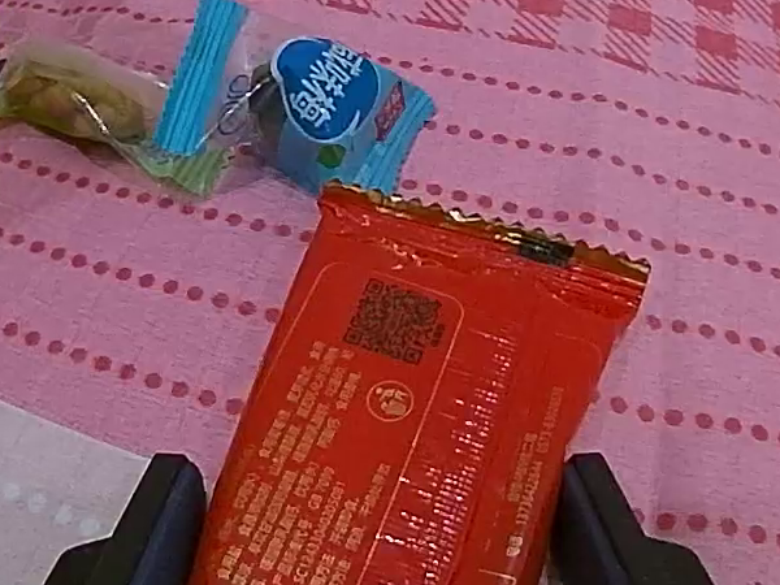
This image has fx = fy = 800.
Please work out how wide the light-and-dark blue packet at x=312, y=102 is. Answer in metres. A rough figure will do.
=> 0.03 m
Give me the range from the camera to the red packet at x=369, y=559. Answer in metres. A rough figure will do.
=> 0.10 m
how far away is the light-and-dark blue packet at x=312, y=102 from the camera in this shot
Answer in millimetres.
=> 154 mm
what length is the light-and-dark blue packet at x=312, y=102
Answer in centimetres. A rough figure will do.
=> 5 cm
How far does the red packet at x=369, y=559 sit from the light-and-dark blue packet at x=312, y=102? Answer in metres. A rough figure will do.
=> 0.09 m
